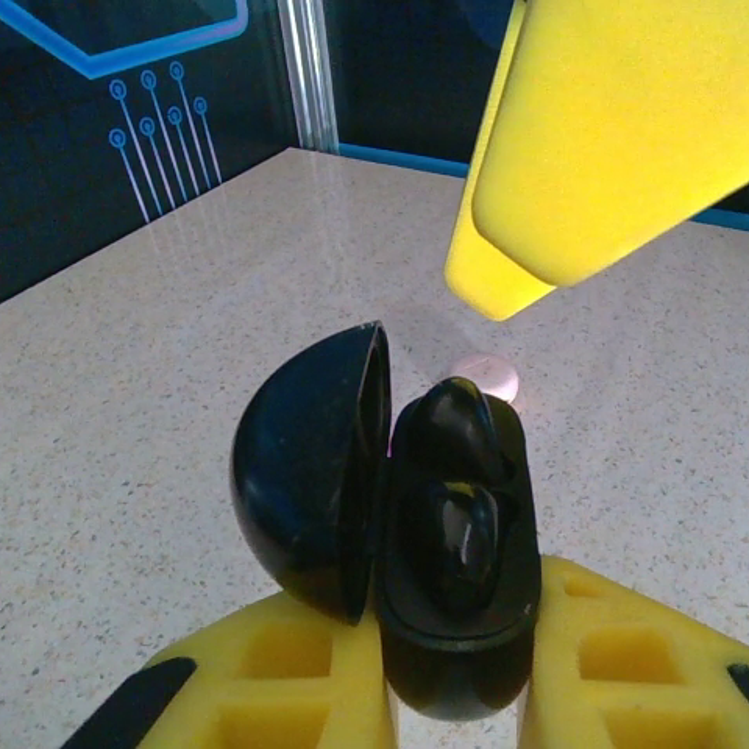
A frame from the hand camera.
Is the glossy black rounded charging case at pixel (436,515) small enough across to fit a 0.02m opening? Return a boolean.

false

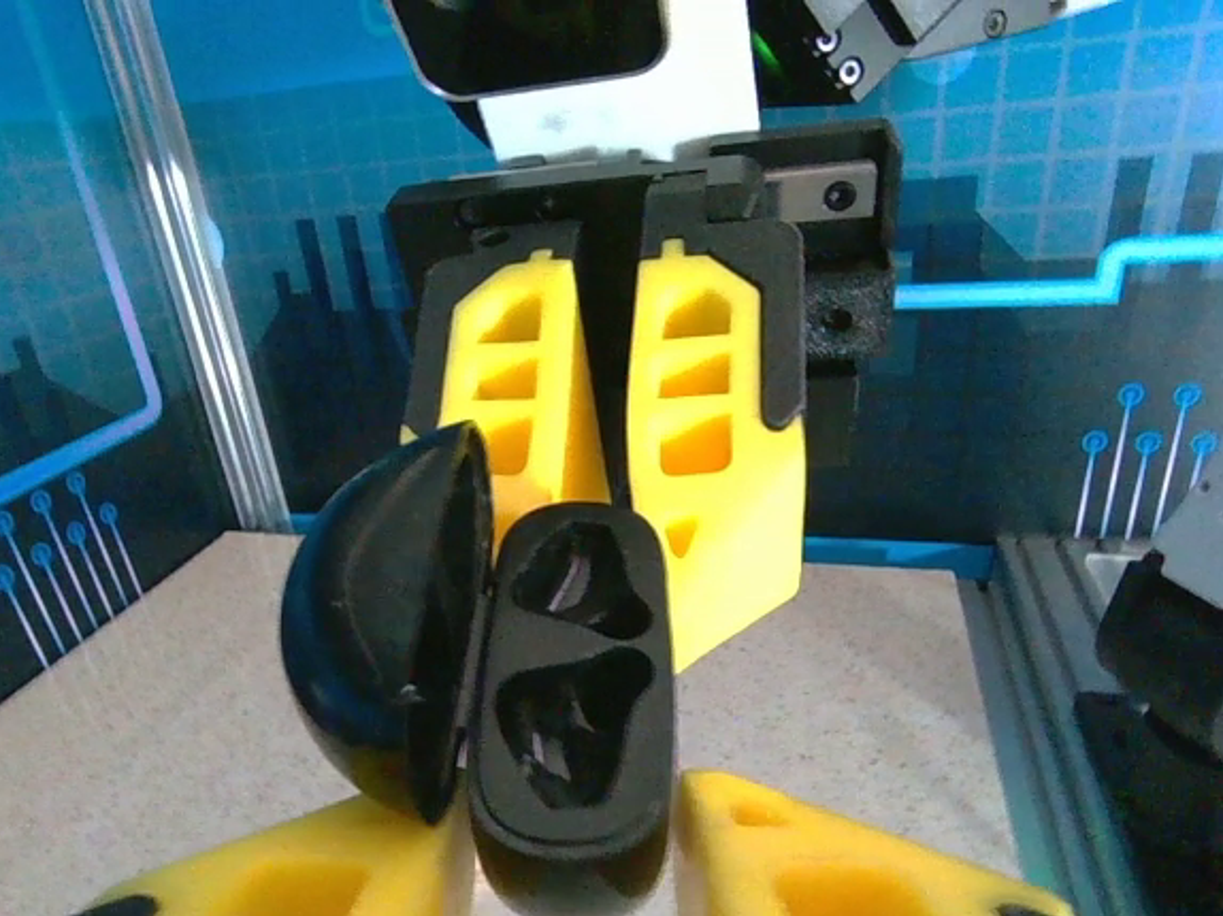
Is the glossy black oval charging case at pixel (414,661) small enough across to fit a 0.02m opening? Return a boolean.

false

